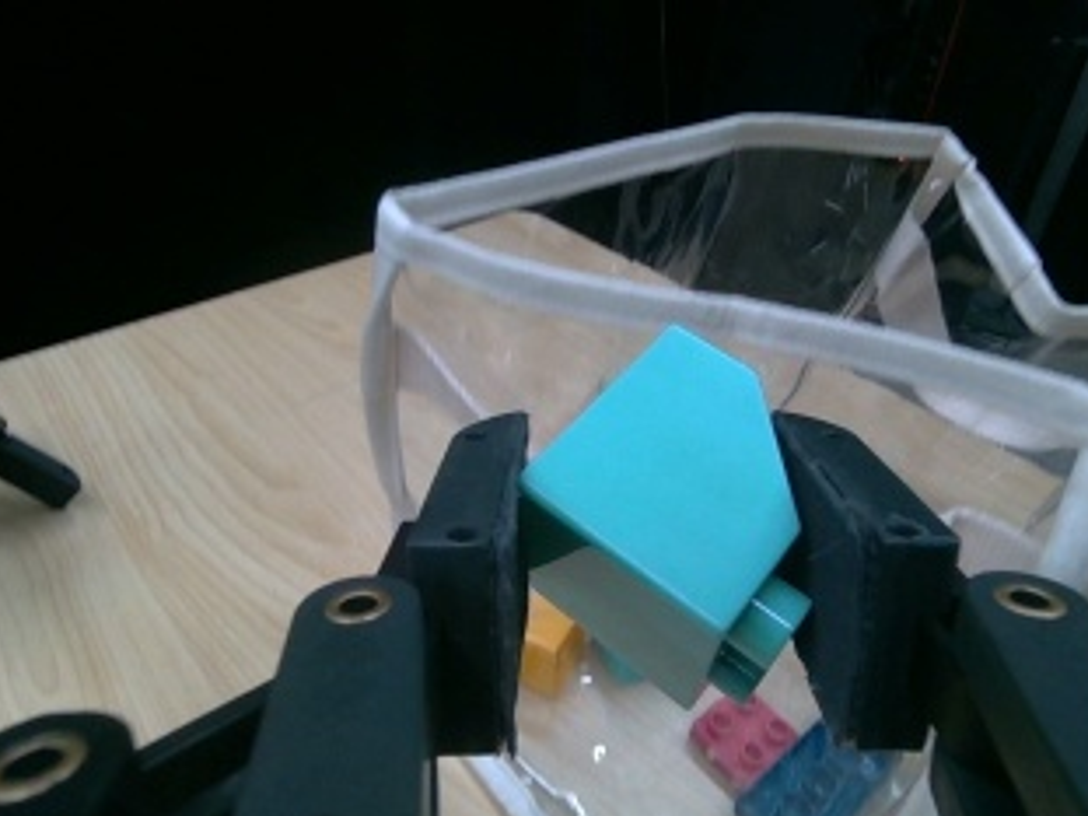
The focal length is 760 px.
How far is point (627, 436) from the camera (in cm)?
9.7
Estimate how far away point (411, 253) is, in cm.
18.7
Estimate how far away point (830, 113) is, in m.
1.516
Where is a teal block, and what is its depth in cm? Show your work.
Pixel: (655, 502)
Edges: (582, 416), (792, 627)
Apparent size = sqrt((792 - 582)^2 + (627 - 416)^2) = 298 px
Physical size: about 3.6 cm
Distance from the camera = focal length * physical size / apparent size = 760 * 3.6 / 298 = 9.2 cm
